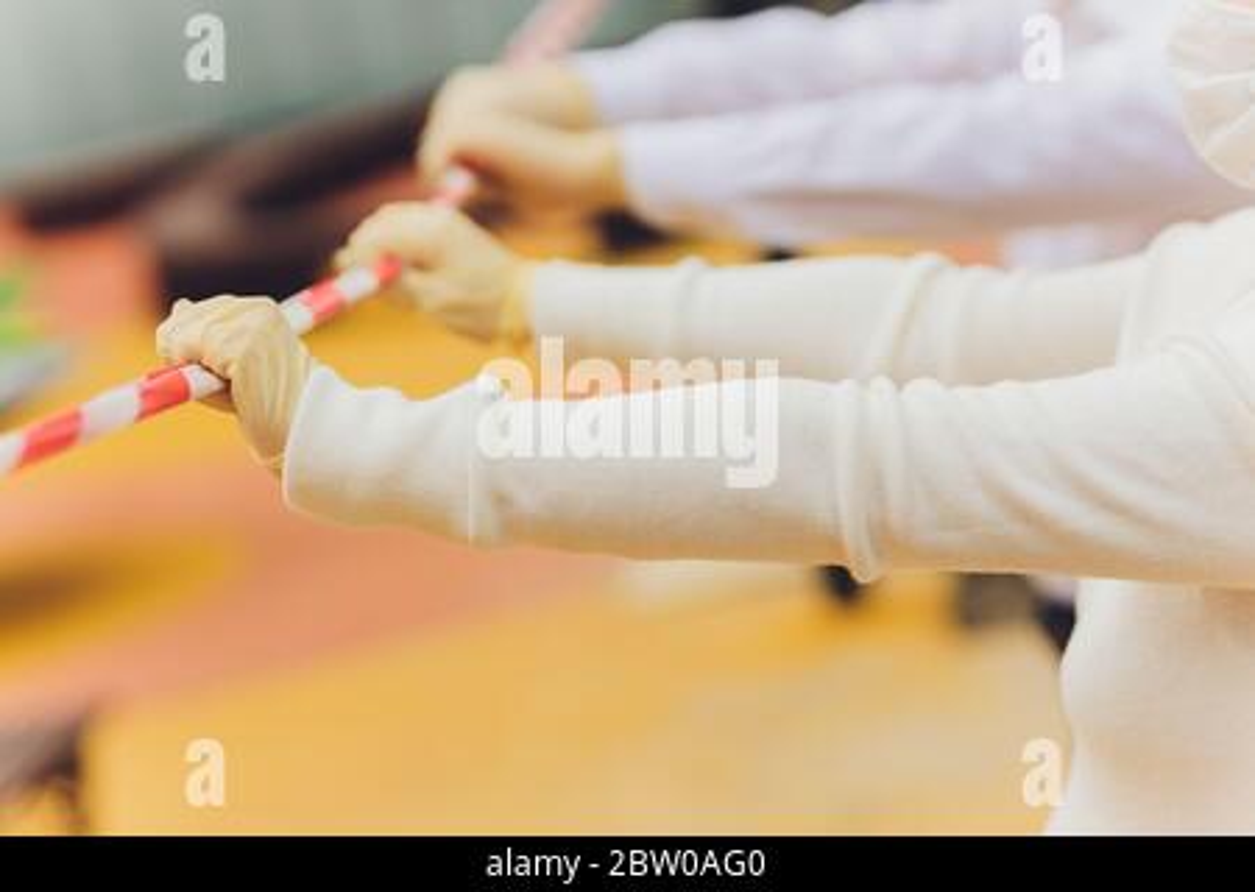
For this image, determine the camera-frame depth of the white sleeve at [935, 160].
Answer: approximately 1.85 metres
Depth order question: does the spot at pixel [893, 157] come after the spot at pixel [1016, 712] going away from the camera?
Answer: nope
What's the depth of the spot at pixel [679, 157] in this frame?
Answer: approximately 1.86 metres
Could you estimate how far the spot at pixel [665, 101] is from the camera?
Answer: approximately 2.02 metres
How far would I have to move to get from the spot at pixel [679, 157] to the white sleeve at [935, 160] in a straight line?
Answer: approximately 0.16 metres
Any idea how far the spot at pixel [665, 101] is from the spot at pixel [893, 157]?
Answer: approximately 0.22 metres
